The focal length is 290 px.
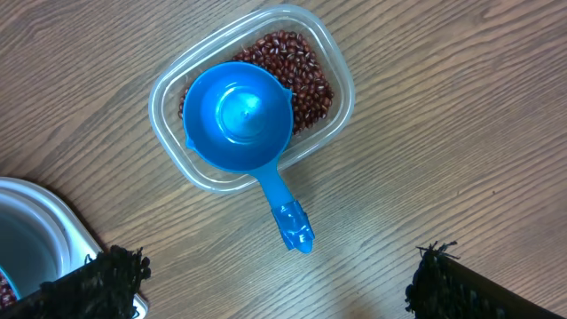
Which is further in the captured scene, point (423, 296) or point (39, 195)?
point (39, 195)

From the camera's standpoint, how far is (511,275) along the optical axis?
0.365 meters

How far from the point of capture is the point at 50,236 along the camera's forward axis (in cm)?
27.7

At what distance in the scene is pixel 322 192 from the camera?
1.072 feet

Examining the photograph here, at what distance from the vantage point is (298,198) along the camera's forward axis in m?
0.327

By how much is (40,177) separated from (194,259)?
0.621ft

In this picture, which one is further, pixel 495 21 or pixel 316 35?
pixel 495 21

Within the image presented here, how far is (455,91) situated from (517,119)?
82 mm

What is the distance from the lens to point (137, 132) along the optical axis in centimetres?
30.1

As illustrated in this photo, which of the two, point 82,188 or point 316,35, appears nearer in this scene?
point 316,35

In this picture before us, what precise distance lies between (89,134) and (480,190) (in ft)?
1.451

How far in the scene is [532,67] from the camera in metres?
0.309

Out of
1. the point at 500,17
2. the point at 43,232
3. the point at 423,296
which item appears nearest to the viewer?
the point at 423,296

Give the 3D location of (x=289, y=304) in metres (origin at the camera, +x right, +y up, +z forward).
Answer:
(0.008, -0.179, 0.356)

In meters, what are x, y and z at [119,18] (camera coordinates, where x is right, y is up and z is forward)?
(-0.161, 0.138, 0.277)

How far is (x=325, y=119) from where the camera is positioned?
248 millimetres

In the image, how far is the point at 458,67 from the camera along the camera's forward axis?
0.305 meters

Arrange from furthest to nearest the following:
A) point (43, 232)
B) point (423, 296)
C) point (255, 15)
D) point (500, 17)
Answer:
point (500, 17)
point (43, 232)
point (255, 15)
point (423, 296)

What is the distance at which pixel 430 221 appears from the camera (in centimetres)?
34.2

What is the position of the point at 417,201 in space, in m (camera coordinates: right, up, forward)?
(0.156, -0.049, 0.335)

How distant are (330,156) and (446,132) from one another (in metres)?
0.132

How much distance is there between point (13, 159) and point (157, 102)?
8.12 inches

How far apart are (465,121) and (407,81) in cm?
8.2
